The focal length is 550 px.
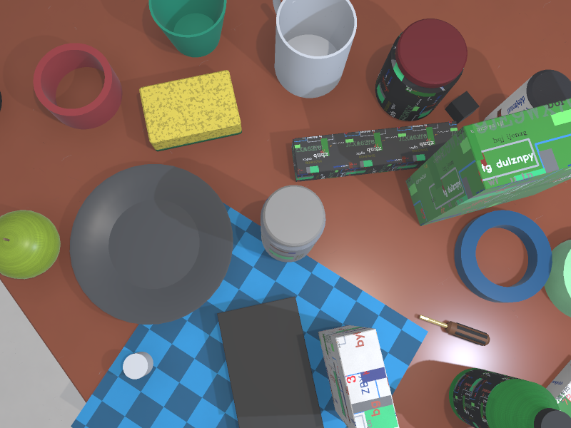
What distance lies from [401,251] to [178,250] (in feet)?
0.91

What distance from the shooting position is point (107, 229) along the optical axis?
670 mm

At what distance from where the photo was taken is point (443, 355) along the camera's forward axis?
0.67 metres

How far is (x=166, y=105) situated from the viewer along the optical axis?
669 mm

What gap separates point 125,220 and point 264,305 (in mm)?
200

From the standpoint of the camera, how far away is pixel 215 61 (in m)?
0.72

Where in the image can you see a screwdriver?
(462, 331)

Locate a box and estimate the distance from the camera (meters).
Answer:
[494,163], 0.492 meters

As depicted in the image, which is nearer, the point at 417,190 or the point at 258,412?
the point at 258,412

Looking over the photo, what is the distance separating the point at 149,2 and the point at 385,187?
0.36m

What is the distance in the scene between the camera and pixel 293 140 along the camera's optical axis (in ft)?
2.18

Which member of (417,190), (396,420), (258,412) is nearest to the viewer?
(396,420)

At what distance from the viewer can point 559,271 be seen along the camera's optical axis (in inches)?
25.61

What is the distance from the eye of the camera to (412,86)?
0.62 meters

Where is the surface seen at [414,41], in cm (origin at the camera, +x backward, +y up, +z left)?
(-61.1, 19.2, -14.3)

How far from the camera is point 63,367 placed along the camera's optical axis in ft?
2.12

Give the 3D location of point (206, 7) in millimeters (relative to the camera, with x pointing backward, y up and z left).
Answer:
(-714, 268, 102)

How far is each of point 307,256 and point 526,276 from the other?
0.27 m

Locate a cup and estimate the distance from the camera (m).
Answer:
(190, 23), 0.726 m

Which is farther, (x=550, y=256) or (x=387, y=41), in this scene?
(x=387, y=41)
